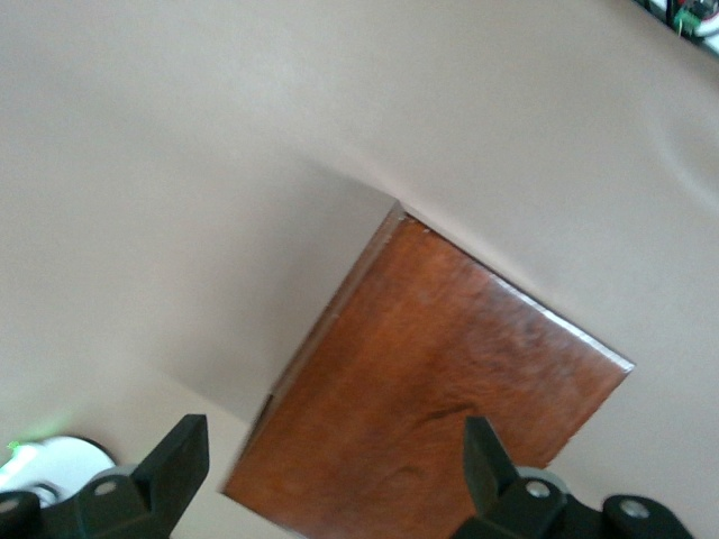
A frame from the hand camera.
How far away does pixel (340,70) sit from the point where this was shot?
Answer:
Estimated at 55.3 centimeters.
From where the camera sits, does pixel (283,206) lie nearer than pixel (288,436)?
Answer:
no
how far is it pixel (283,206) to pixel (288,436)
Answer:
It's about 30.3 centimeters.
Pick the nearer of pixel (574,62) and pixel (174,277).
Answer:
Pixel (574,62) is nearer the lens.
